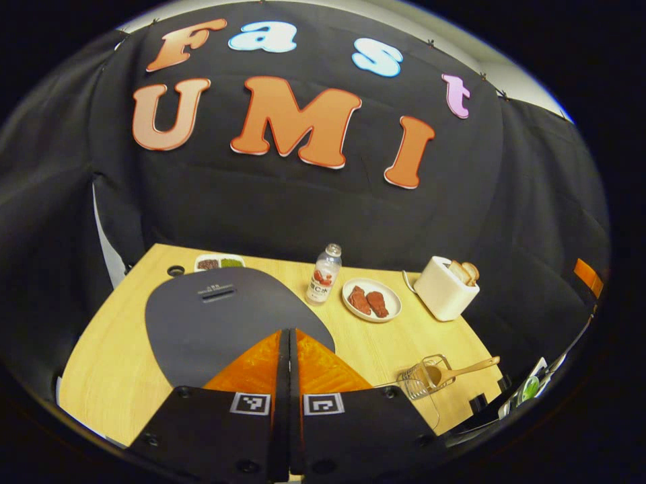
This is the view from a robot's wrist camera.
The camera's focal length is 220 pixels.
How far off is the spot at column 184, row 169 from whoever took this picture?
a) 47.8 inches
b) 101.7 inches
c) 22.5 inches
c) 22.5 inches
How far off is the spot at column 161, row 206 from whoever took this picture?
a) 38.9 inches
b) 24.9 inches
b) 24.9 inches
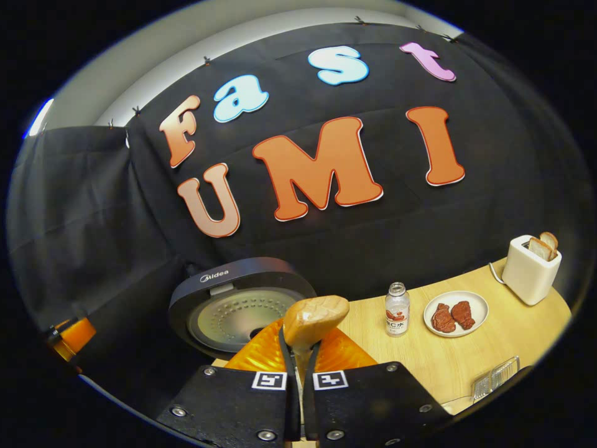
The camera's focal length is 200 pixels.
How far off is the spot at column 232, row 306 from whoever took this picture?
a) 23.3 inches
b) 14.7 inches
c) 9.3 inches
c) 9.3 inches
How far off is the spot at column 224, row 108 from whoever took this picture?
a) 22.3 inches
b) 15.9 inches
a) 22.3 inches
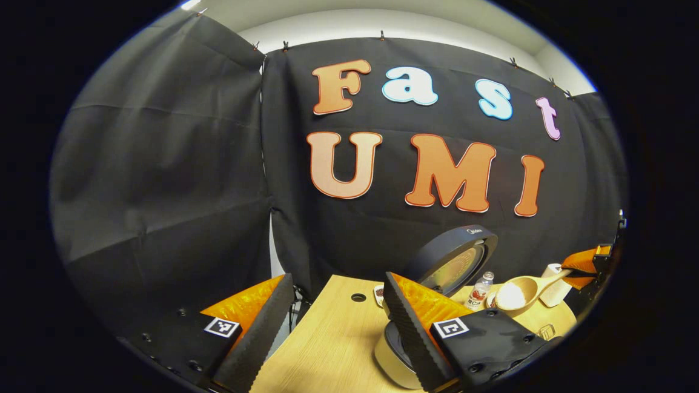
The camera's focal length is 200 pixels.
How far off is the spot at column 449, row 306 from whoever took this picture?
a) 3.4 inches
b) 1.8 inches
a) 3.4 inches
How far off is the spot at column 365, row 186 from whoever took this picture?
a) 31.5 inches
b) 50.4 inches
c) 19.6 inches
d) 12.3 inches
a) 31.5 inches
